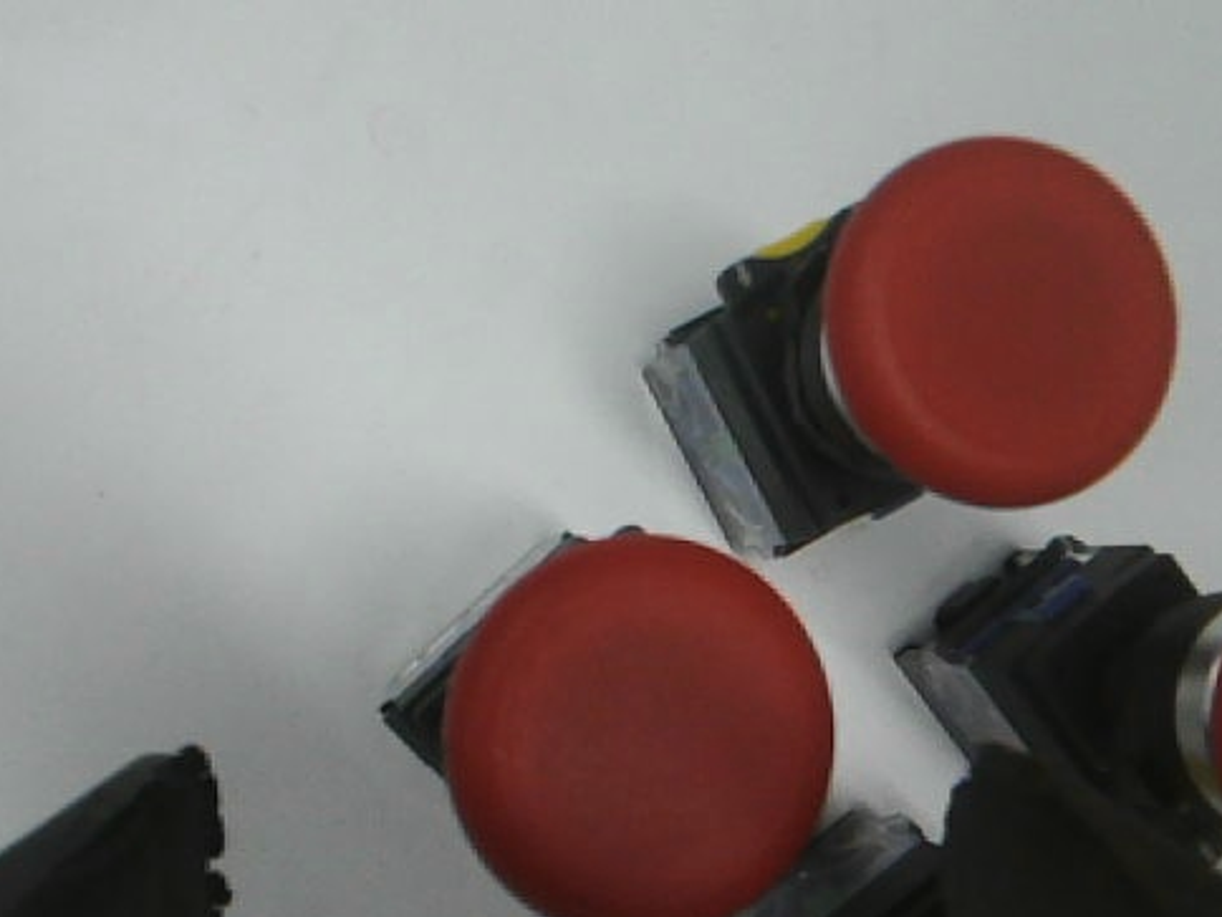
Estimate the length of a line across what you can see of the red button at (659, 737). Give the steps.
True size ≈ 3.8 cm
Opposite edges: (445, 737), (831, 737)
Size in pixels = 831 - 445 = 386 px
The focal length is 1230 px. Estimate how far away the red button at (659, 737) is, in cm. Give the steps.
Depth = focal length · true size / size in pixels = 1230 · 3.8 / 386 = 12.1 cm
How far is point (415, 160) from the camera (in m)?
0.192
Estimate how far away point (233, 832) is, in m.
0.181
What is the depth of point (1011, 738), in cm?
18.4
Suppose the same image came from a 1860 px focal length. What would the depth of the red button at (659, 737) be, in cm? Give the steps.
Depth = focal length · true size / size in pixels = 1860 · 3.8 / 386 = 18.3 cm
